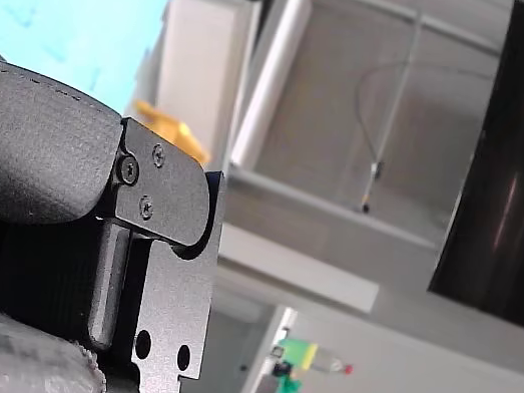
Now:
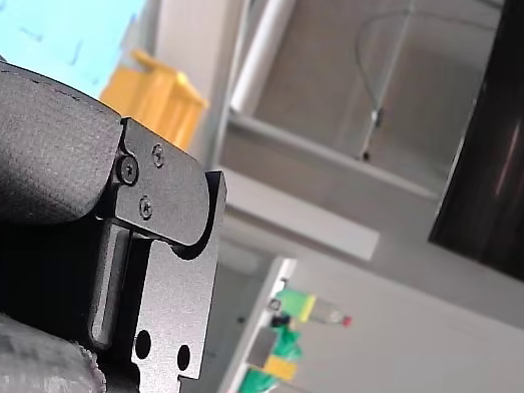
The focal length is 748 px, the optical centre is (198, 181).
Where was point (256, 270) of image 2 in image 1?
[258, 319]
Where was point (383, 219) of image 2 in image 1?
[382, 270]
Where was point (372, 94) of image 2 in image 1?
[372, 147]
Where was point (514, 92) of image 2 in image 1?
[512, 140]
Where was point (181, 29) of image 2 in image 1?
[183, 83]
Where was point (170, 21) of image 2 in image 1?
[172, 75]
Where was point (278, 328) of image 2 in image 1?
[279, 377]
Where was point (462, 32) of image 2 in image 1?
[461, 82]
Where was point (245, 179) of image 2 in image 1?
[246, 234]
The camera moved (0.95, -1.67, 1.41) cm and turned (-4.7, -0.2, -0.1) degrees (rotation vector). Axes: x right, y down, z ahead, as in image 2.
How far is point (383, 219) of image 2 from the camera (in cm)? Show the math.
In image 1: (382, 270)
Lens distortion: too large to triangulate
Depth by eye ≈ 176.9 cm
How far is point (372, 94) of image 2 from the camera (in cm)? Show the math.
In image 1: (372, 147)
Lens distortion: too large to triangulate
Depth by eye ≈ 179.7 cm
